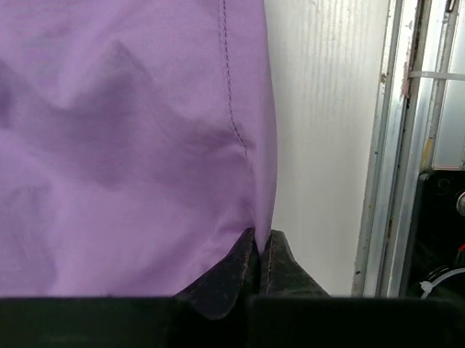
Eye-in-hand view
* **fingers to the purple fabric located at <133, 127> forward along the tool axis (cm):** 8
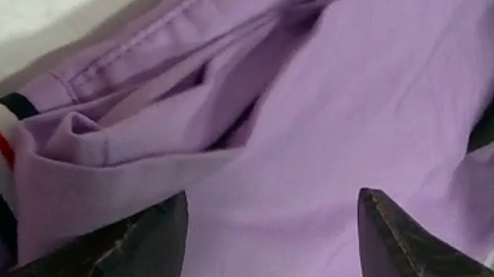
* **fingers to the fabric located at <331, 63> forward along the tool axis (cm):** 7
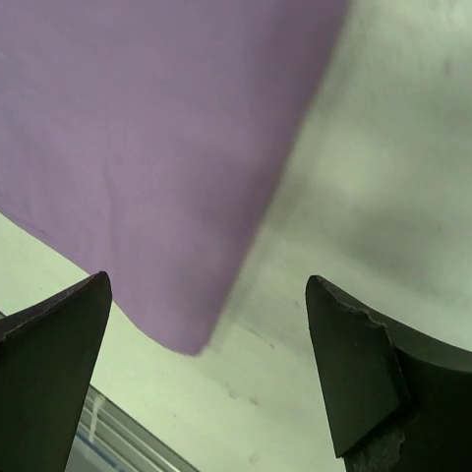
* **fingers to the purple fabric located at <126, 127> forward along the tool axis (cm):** 10
